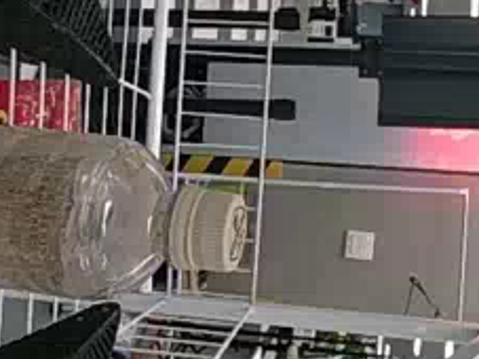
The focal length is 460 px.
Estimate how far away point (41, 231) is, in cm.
14.7
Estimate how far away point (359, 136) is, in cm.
205.2
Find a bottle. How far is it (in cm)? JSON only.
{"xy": [53, 216], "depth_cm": 14.6}
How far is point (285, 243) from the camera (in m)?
2.043
